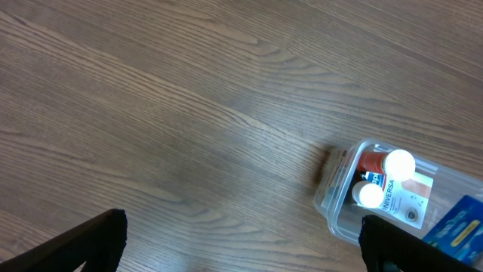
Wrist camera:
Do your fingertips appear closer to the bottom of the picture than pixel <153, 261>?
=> no
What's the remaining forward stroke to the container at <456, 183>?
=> roughly 19.5 centimeters
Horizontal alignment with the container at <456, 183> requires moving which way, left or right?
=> right
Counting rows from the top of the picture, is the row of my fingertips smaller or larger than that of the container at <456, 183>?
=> larger
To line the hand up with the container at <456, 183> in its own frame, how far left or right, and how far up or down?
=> right 28.9 centimeters, down 12.9 centimeters
